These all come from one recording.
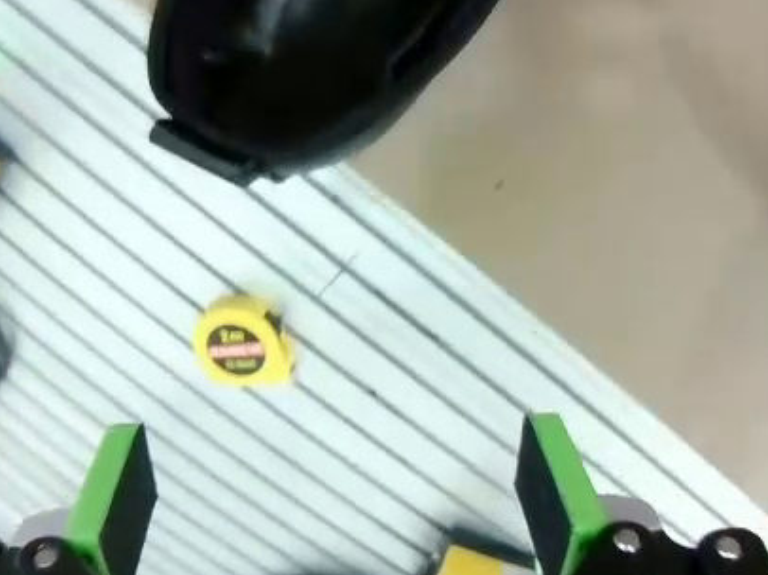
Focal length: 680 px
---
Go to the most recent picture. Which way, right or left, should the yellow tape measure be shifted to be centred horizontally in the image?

right

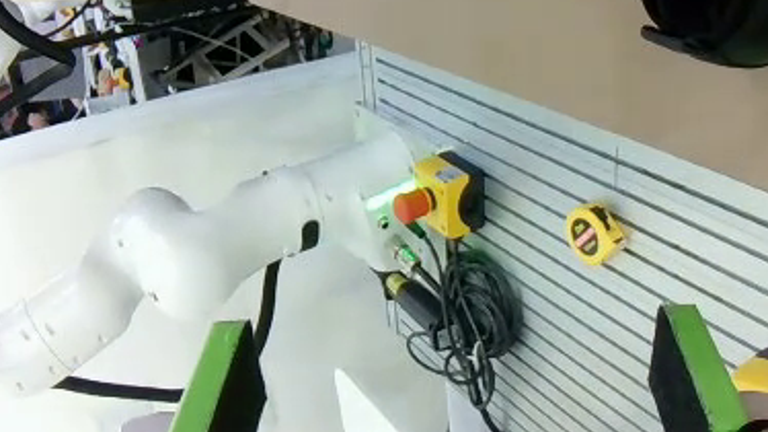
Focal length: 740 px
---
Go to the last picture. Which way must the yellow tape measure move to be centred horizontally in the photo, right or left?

left

